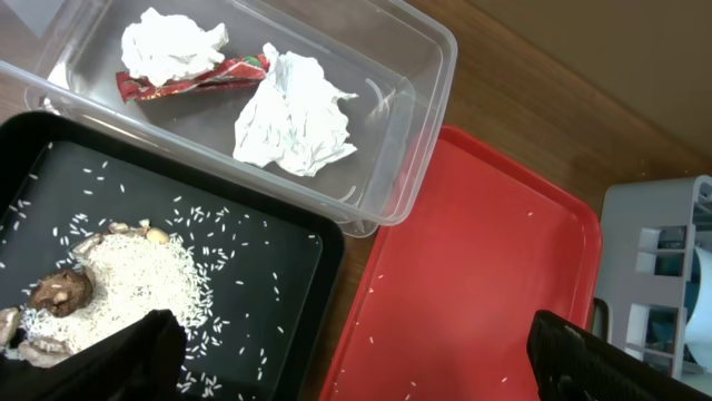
**Question:** left shift needed to align gripper with the small red snack wrapper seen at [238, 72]? (Y/N)
**Answer:** Y

**Question:** left shift needed to align gripper with the shallow black tray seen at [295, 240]? (Y/N)
**Answer:** Y

**Question:** Could you estimate how far the shallow black tray is from the camera, in inches? Answer in a sentence.
**Answer:** It's roughly 13.7 inches from the lens.

